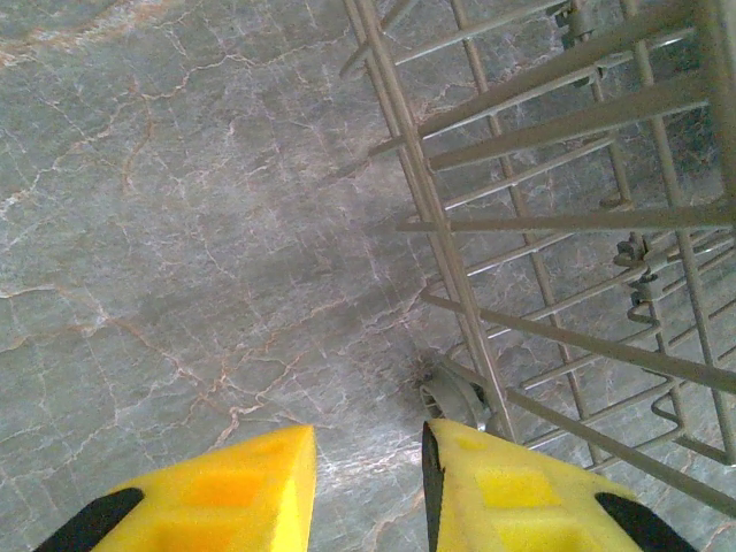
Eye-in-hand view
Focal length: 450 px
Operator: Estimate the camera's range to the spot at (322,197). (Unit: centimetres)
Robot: It's 20.2 centimetres away.
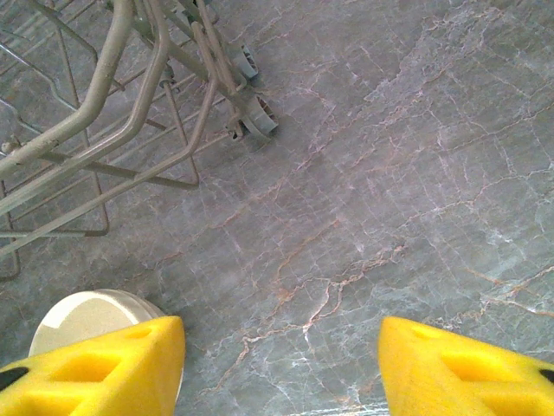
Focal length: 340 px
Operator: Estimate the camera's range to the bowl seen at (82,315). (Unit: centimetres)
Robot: It's 24.7 centimetres away.
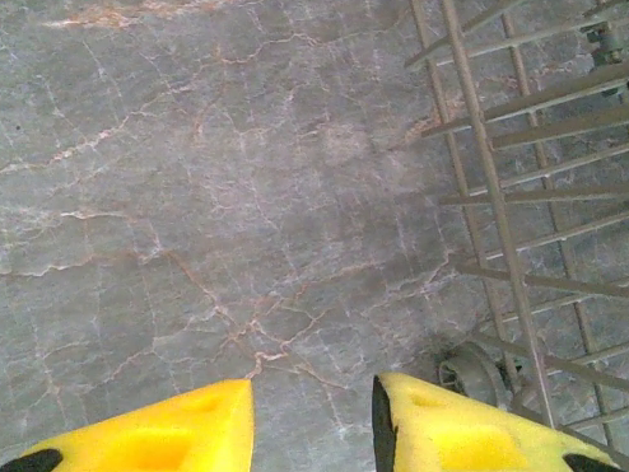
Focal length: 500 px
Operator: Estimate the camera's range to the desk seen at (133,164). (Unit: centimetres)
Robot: It's 21.0 centimetres away.
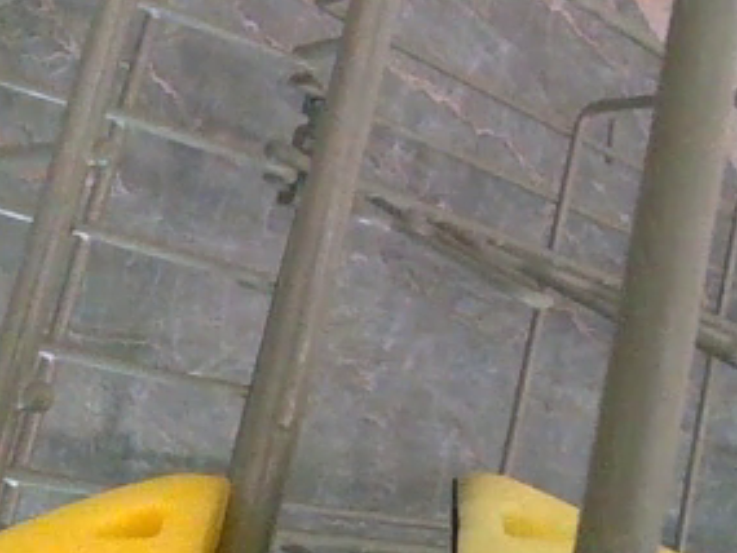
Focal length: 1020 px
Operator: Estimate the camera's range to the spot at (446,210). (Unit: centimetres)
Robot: It's 37.8 centimetres away.
